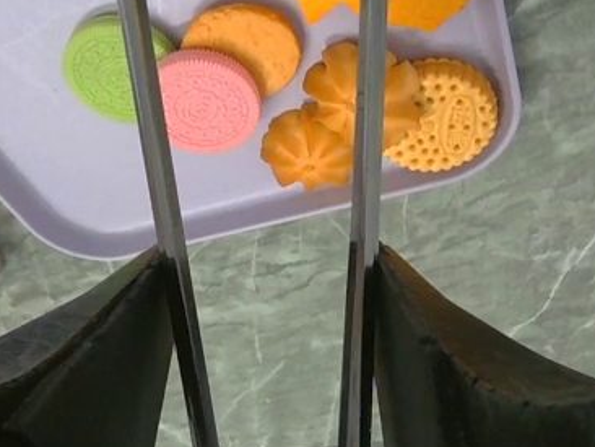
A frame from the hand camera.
* **the pink cookie at (210, 96) sideways distance from gripper:** Left by 25 mm.
* **axial distance tip to the pink cookie at (210, 96):** 90 mm.
